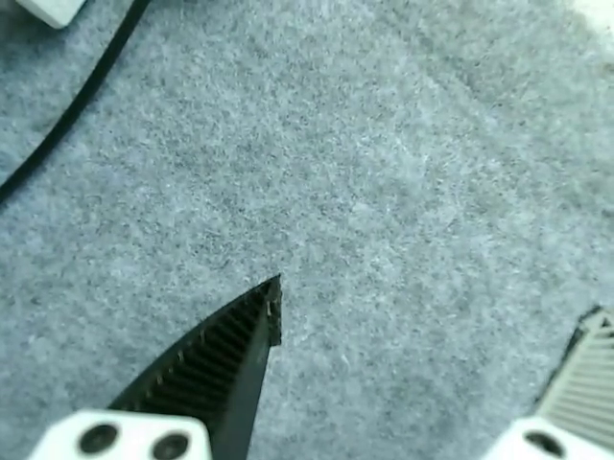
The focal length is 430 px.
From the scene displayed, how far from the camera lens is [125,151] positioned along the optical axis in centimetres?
13.0

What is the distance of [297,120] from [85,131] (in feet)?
0.207

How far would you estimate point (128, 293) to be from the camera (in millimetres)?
133

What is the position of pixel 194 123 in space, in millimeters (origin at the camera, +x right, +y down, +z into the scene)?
(-34, -32, 130)

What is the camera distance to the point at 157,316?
0.134 meters

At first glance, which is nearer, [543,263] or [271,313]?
[271,313]

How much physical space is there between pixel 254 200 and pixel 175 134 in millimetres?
31

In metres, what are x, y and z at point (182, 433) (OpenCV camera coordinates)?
(-0.021, 0.034, 0.072)

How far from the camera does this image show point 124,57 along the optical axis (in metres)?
0.128

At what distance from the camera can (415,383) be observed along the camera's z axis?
137 mm

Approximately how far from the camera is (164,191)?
0.131 metres

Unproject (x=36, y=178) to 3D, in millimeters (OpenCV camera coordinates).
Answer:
(-81, -16, 130)

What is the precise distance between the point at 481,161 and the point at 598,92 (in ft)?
0.139

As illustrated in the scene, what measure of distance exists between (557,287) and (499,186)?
0.038 metres

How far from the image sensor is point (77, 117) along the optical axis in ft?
0.419

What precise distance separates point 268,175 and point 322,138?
0.066 feet

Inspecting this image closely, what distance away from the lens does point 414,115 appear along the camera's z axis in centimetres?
13.3

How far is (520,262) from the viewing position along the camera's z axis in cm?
13.6

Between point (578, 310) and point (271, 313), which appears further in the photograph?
point (578, 310)

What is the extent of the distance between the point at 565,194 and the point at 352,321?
7.8 cm

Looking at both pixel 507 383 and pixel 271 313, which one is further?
pixel 507 383
